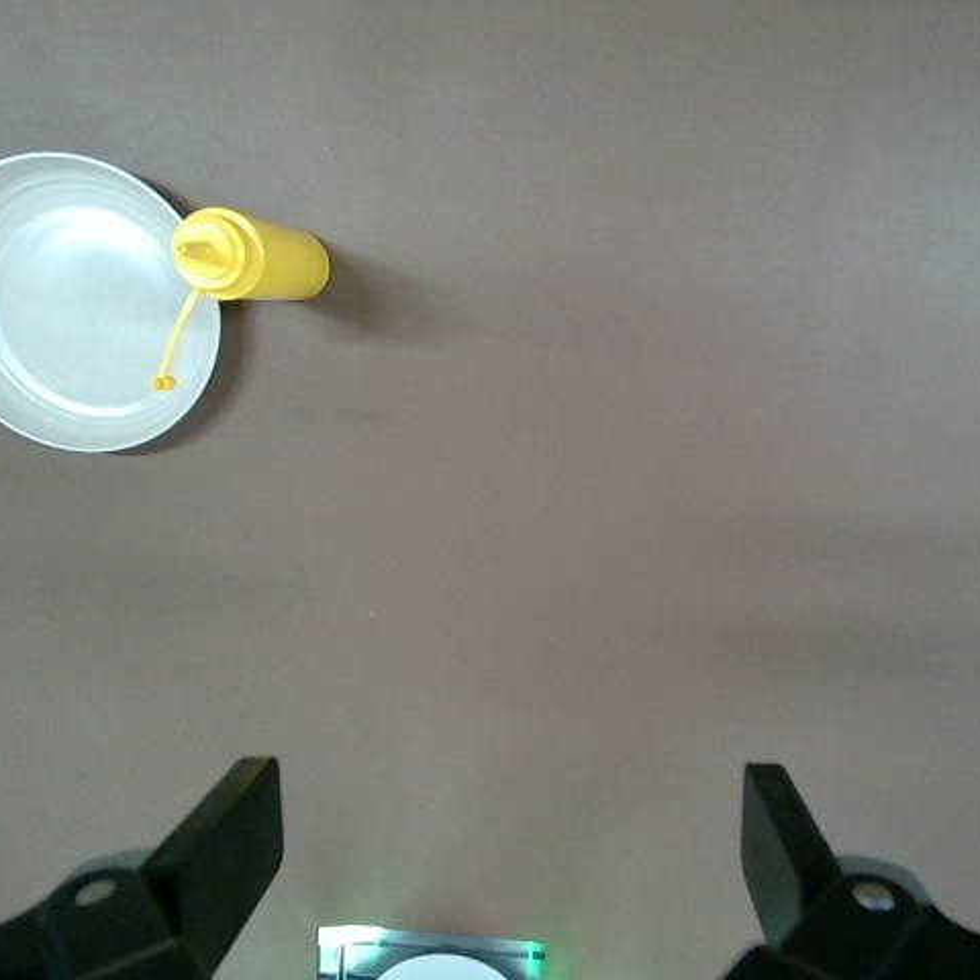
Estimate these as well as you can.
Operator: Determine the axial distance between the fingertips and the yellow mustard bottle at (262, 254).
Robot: Roughly 0.281 m ahead of the tips.
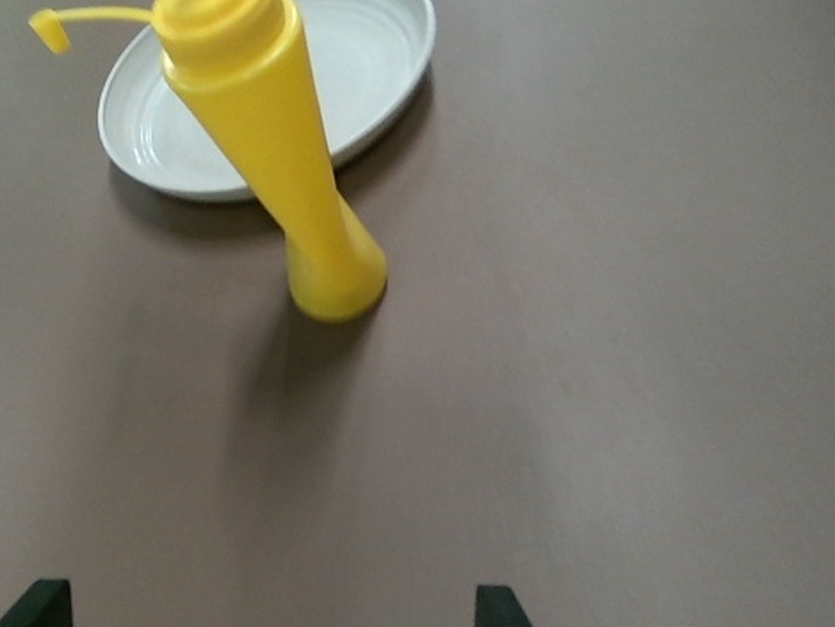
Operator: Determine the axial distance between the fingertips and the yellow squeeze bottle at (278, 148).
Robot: Roughly 0.065 m ahead of the tips.
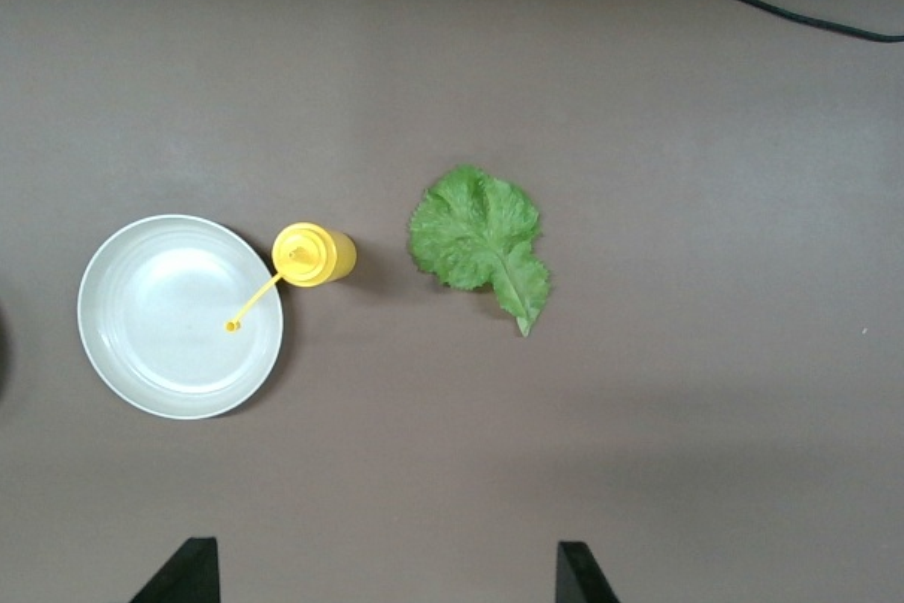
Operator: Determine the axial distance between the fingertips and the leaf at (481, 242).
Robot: Roughly 0.406 m ahead of the tips.
